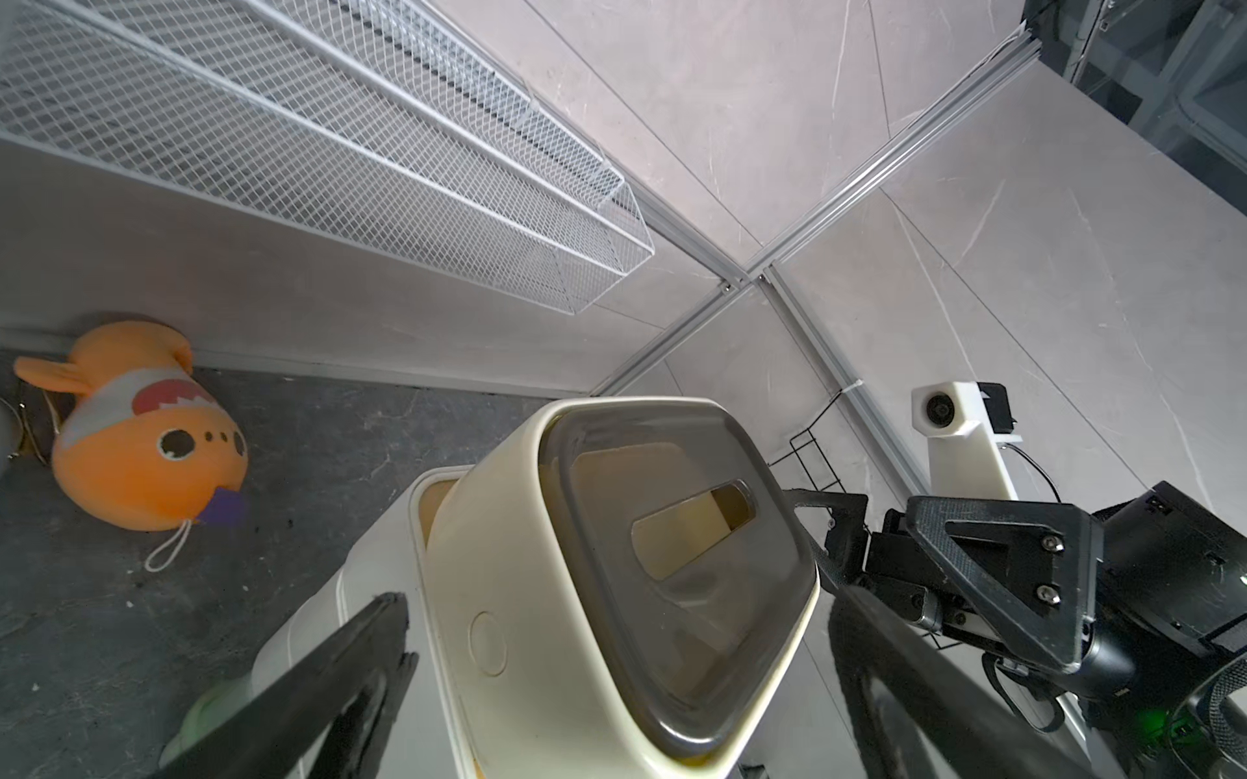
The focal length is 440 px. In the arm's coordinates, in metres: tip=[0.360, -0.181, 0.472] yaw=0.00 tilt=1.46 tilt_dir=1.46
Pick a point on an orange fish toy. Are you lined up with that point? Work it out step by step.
Orange fish toy: pixel (143, 445)
Where the gripper would land if it went straight down: (526, 674)
Error right in the picture ≈ -0.168 m
Error up in the picture ≈ 0.191 m
Picture right, in the arm's axes = (cos(yaw), sin(yaw)) = (cos(0.00), sin(0.00)) = (1.000, 0.000)
Picture up, in the arm's axes = (-sin(yaw), cos(yaw)) = (0.000, 1.000)
Move = error right · picture right + error up · picture up = -0.168 · (1.000, 0.000) + 0.191 · (0.000, 1.000) = (-0.168, 0.191) m
Goal = tip + move = (0.360, -0.181) + (-0.168, 0.191) = (0.192, 0.010) m
Distance to move = √((-0.168)² + 0.191²) = 0.254 m
Lined up (within 0.02 m)? 0.254 ≥ 0.02, so no
